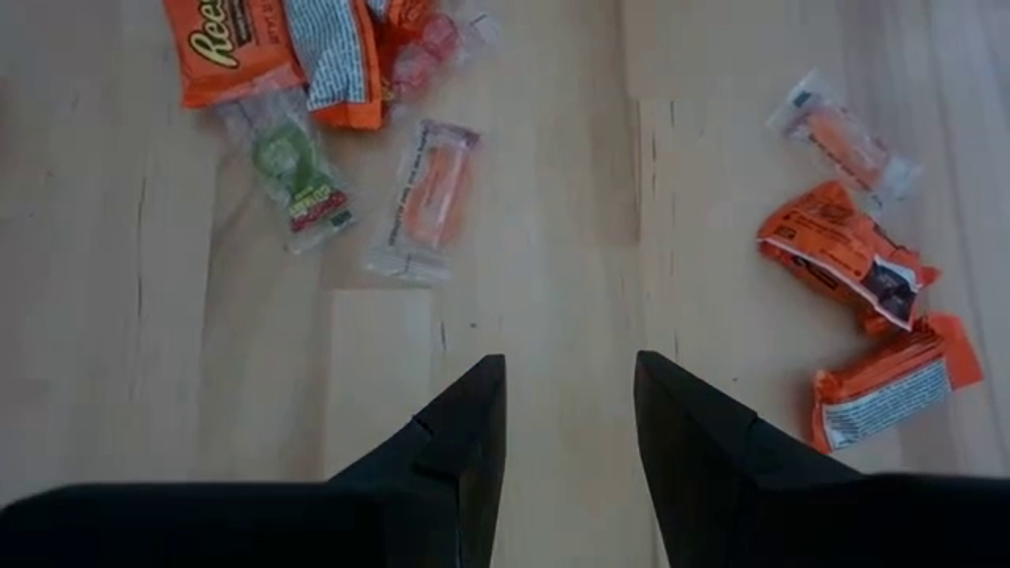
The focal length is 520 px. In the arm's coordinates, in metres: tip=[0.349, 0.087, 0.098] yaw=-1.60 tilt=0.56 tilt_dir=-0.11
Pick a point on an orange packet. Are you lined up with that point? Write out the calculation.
Orange packet: pixel (923, 365)
Going straight down, the gripper lands at: (522, 380)
Offset right in the image ≈ 0.168 m
Offset up in the image ≈ 0.006 m
Image right, in the arm's axes = (cos(yaw), sin(yaw)) = (cos(-1.60), sin(-1.60)) = (-0.029, -1.000)
Image up, in the arm's axes = (-sin(yaw), cos(yaw)) = (1.000, -0.029)
Move = offset right × image right + offset up × image up = 0.168 × (-0.029, -1.000) + 0.006 × (1.000, -0.029) = (0.001, -0.168) m
Target = tip + move = (0.349, 0.087) + (0.001, -0.168) = (0.350, -0.081) m
Length of the move = √(0.001² + (-0.168)²) = 0.168 m
Lined up (within 0.02 m)? 0.168 ≥ 0.02, so no
